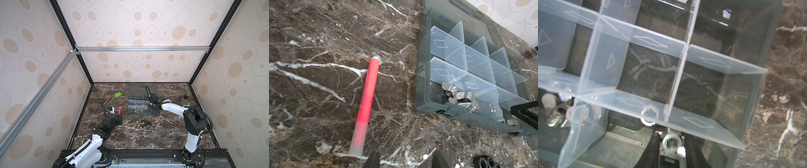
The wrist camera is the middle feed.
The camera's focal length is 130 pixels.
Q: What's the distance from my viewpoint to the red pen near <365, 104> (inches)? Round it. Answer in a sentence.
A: The camera sees the red pen near <365, 104> at a depth of 7 in.
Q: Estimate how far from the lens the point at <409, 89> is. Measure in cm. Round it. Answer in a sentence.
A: The z-distance from the camera to the point at <409, 89> is 23 cm.
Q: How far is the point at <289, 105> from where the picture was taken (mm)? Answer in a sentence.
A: The point at <289, 105> appears at a camera distance of 155 mm.
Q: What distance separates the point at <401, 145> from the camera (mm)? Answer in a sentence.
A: From where the picture was taken, the point at <401, 145> is about 192 mm away.
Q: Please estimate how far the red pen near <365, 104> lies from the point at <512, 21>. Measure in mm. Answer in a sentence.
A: The actual distance between the red pen near <365, 104> and the point at <512, 21> is close to 726 mm.
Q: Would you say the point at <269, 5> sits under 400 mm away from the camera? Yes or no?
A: Yes
